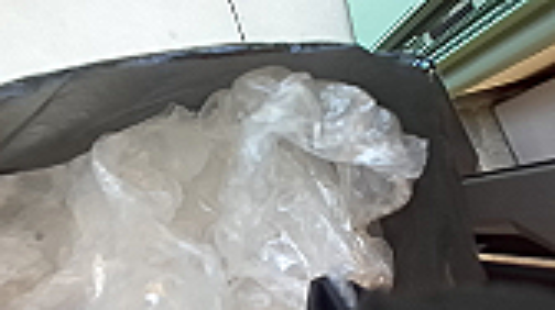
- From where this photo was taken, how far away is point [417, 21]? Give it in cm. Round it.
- Approx. 76 centimetres
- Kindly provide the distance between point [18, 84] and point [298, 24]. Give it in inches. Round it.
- Approx. 35 inches
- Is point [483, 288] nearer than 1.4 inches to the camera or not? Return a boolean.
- False
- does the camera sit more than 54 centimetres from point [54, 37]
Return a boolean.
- True
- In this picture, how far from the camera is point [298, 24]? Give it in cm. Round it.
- Approx. 91 centimetres
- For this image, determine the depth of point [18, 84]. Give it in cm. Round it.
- Approx. 13 centimetres
